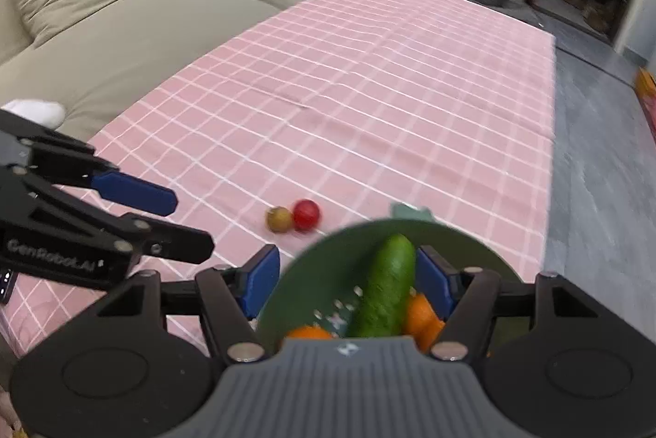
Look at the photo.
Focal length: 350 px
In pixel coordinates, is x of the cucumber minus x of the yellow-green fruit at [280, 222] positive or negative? positive
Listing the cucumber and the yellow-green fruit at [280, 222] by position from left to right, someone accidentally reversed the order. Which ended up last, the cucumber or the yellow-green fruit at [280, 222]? the yellow-green fruit
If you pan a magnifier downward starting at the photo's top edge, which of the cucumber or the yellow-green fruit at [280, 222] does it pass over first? the yellow-green fruit
